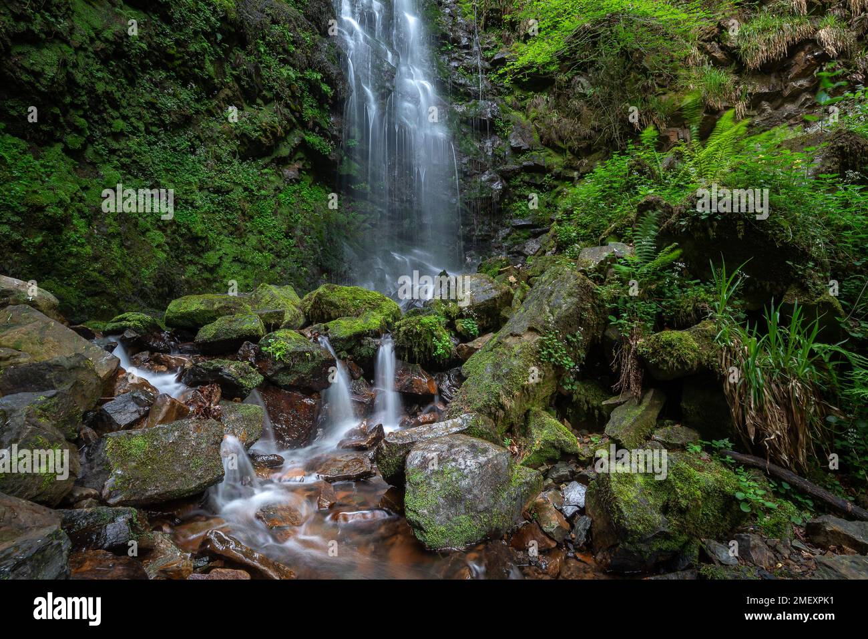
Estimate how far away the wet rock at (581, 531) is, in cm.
310.4
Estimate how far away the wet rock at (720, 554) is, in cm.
263.1
